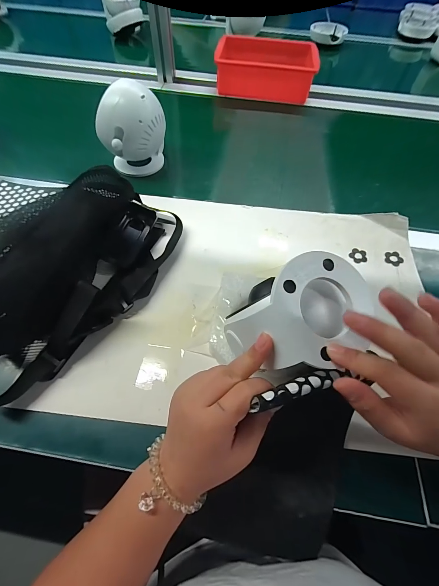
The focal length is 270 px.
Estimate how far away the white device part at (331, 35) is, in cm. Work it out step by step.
Edge pixels: (309, 30), (347, 34)
Actual span ≈ 12.5 cm
Apparent span = √((347 − 309)² + (34 − 30)²) = 38 px
Distance from the camera = focal length × actual span ÷ apparent span = 270 × 12.5 ÷ 38 = 88.8 cm
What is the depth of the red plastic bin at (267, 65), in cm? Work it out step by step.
Edge pixels: (214, 61), (319, 70)
Actual span ≈ 26.8 cm
Apparent span = √((319 − 214)² + (70 − 61)²) = 105 px
Distance from the camera = focal length × actual span ÷ apparent span = 270 × 26.8 ÷ 105 = 68.9 cm
